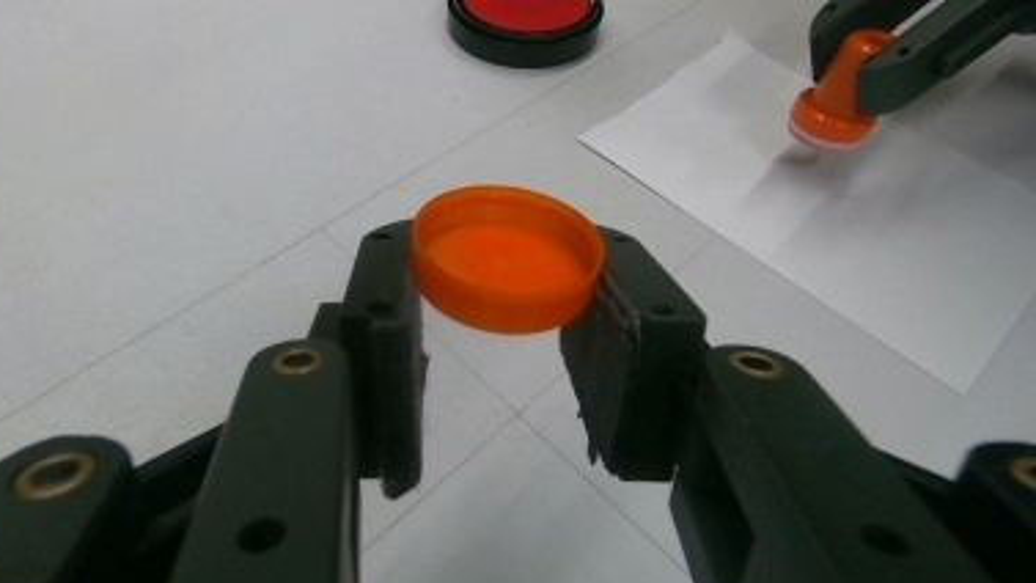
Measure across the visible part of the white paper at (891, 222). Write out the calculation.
True size ≈ 14.9 cm
Edge pixels: (671, 78), (1024, 310)
Size in the image = √((1024 - 671)² + (310 - 78)²) = 422 px
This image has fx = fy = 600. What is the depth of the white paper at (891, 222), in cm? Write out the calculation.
Depth = focal length · true size / size in the image = 600 · 14.9 / 422 = 21.2 cm
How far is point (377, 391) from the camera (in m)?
0.083
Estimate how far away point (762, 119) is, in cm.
23.9
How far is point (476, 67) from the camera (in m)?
0.254
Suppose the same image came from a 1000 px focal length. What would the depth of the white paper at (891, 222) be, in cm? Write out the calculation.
Depth = focal length · true size / size in the image = 1000 · 14.9 / 422 = 35.3 cm
